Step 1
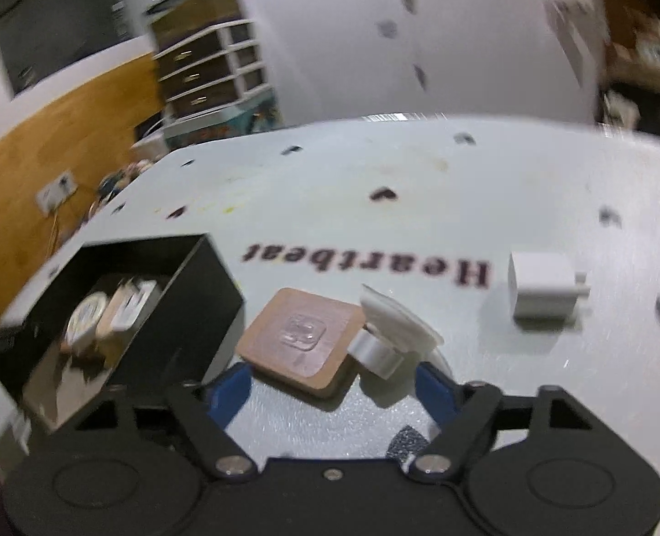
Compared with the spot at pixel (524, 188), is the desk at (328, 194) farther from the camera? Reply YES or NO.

YES

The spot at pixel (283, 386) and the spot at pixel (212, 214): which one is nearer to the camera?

the spot at pixel (283, 386)

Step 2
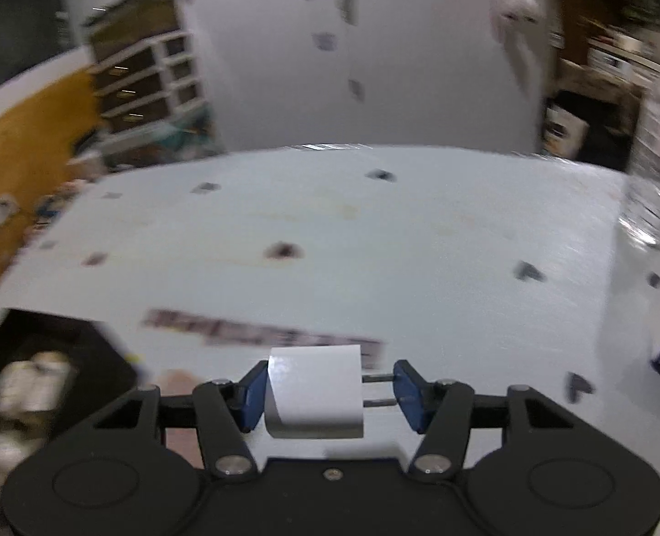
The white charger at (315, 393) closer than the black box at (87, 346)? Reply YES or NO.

YES

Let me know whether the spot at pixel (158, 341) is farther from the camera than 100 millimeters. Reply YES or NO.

YES

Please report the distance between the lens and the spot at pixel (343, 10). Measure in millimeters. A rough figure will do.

754 millimeters

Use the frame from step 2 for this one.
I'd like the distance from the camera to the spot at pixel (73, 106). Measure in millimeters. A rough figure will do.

942 millimeters

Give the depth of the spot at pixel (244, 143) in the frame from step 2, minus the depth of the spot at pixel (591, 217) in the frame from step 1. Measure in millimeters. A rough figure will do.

898 millimeters

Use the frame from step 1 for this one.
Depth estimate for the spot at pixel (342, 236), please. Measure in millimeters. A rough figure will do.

292 millimeters

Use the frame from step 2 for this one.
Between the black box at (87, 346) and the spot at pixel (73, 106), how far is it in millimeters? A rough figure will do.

1344 millimeters

